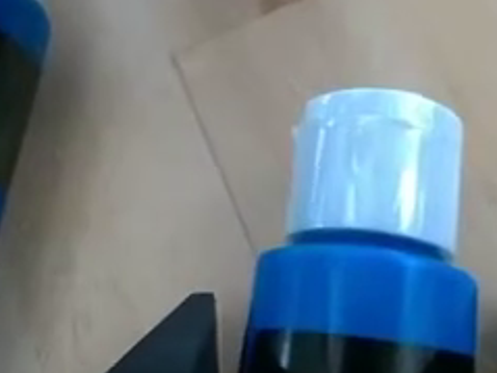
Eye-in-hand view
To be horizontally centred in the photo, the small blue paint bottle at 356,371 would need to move left.
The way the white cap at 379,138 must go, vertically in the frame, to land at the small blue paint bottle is down.
